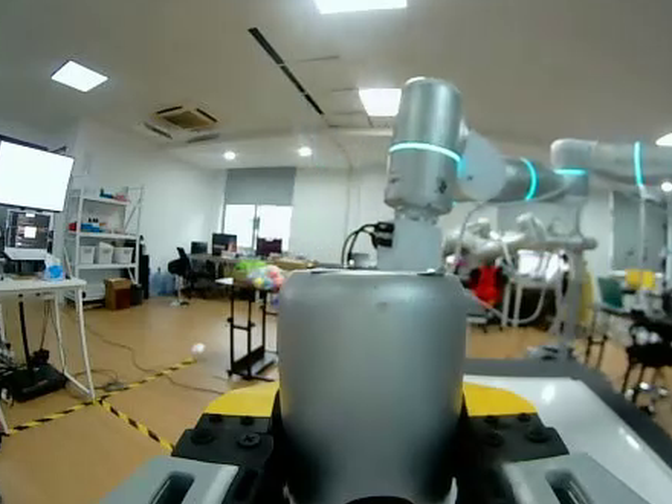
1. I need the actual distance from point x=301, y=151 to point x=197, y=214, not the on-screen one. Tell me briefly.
approx 236 centimetres
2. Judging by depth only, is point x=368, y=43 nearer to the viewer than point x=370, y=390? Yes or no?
no
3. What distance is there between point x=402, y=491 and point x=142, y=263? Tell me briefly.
roughly 532 centimetres
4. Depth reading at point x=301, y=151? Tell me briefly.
Around 490 centimetres.
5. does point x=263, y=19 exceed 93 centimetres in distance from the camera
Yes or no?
yes
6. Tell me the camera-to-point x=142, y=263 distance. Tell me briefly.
I'd estimate 443 centimetres.
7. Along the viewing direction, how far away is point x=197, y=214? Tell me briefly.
I'd say 567 centimetres.
